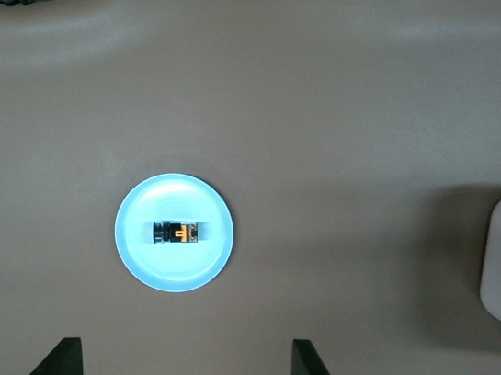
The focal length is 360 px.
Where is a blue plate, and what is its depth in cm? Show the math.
Location: (168, 267)
Edges: (115, 232), (233, 232)
Size in pixels = 233 - 115 = 118 px
True size ≈ 18.4 cm
Distance = focal length * true size / size in pixels = 360 * 18.4 / 118 = 56.1 cm
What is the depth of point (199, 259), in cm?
56.2
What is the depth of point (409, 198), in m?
0.530
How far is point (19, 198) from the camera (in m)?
0.585
